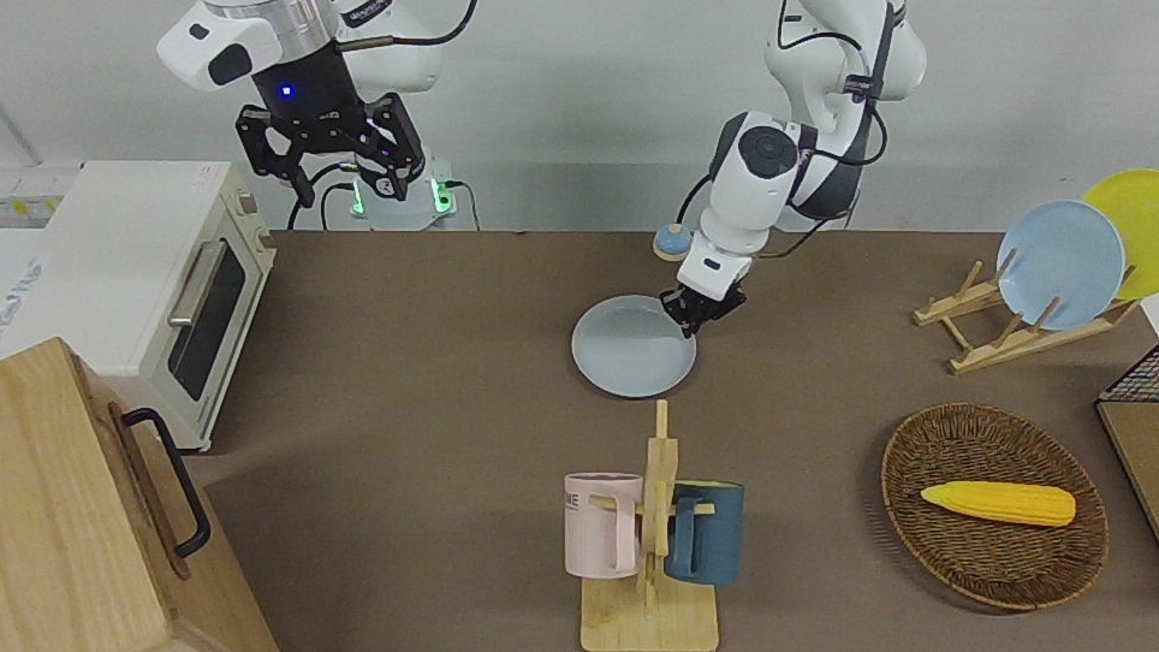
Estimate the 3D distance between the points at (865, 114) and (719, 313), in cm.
33.0
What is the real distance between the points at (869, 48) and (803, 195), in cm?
18.0
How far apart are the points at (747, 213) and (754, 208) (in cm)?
1.0
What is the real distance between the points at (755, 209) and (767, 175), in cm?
4.5
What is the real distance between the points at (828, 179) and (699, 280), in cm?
19.8
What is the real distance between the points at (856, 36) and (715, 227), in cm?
27.0
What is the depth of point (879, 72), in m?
0.870
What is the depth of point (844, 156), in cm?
88.9
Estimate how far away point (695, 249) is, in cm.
92.1
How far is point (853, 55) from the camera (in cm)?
87.3
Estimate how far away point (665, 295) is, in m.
1.034
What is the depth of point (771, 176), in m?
0.818
